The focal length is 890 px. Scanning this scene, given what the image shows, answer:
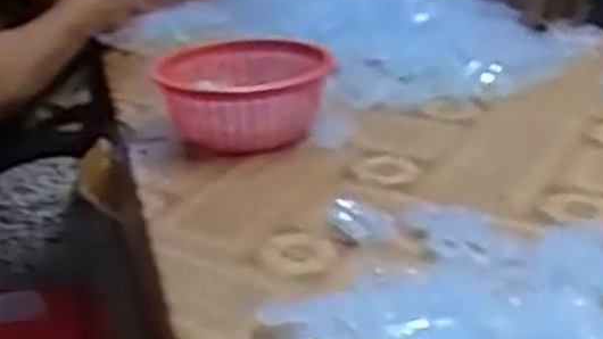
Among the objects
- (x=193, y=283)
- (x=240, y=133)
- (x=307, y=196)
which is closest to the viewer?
(x=193, y=283)

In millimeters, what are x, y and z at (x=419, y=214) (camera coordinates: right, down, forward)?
(95, 37, 728)

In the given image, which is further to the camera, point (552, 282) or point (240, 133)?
point (240, 133)

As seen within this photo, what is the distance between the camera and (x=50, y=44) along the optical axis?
111.2 cm

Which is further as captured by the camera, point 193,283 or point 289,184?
point 289,184

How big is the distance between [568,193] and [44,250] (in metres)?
0.713

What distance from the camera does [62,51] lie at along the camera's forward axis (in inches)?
44.32

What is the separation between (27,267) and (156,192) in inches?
17.45

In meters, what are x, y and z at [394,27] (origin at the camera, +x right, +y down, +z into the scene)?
(0.112, -0.172, 1.110)

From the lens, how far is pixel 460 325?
1.758ft

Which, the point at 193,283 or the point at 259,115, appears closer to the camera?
the point at 193,283

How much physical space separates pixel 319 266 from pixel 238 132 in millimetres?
259

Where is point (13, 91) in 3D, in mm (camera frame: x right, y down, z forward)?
(-367, -99, 1116)

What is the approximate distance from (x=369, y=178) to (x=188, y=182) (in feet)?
0.555

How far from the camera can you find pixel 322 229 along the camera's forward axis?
728 mm

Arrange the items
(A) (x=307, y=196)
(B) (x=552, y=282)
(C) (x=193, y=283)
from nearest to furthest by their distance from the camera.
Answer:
(B) (x=552, y=282) < (C) (x=193, y=283) < (A) (x=307, y=196)

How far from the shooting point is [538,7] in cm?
116.6

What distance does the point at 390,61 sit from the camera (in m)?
1.015

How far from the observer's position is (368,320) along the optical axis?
0.554 metres

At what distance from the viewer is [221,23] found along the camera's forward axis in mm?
1430

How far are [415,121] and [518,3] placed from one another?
1.184ft

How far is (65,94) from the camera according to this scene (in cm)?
119.1

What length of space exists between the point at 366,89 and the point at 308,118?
127 millimetres
